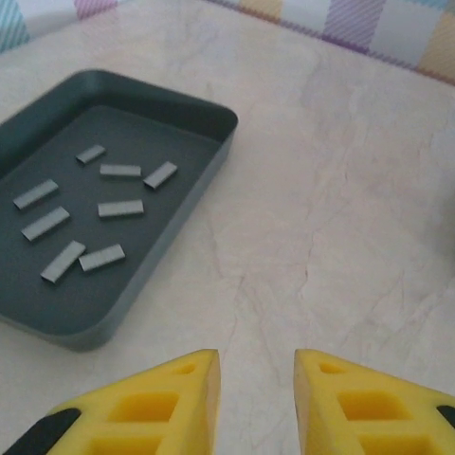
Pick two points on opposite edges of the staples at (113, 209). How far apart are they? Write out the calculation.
True size: about 3.7 cm
Endpoints: (97, 211), (143, 206)
Size in the image = sqrt((143 - 97)^2 + (211 - 206)^2) = 46 px
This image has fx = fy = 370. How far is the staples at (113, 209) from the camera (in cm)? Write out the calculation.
Depth = focal length * true size / size in the image = 370 * 3.7 / 46 = 29.8 cm
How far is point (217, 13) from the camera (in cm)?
64.0
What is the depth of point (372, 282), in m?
0.317
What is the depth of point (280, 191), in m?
0.374
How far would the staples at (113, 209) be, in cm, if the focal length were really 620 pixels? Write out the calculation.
Depth = focal length * true size / size in the image = 620 * 3.7 / 46 = 49.9 cm
